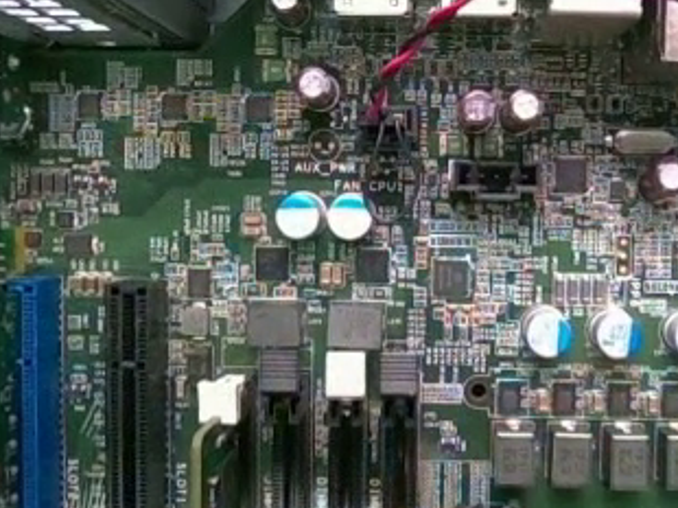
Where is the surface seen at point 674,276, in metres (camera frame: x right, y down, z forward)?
(0.062, 0.004, 0.155)

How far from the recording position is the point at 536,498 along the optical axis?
0.527 feet

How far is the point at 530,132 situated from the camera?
0.157m

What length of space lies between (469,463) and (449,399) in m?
0.013

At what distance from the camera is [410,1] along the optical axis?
0.144 meters

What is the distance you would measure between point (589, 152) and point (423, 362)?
5.0 centimetres

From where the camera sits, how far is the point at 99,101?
0.541 ft

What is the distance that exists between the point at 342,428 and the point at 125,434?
0.126ft

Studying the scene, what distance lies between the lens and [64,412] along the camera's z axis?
0.556 ft

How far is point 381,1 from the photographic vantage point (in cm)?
14.3

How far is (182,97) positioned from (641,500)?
114 mm

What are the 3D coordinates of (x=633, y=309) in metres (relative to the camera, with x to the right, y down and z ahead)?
(0.055, 0.010, 0.156)

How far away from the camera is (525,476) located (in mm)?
154

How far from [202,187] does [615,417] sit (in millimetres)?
88

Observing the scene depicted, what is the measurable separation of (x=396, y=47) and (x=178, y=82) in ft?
0.134

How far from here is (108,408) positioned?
0.158 m

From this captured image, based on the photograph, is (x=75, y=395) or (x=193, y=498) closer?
(x=193, y=498)

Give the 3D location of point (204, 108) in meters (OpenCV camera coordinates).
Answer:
(-0.024, -0.027, 0.163)

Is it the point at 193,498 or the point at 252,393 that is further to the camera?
the point at 252,393

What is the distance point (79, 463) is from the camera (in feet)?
0.558
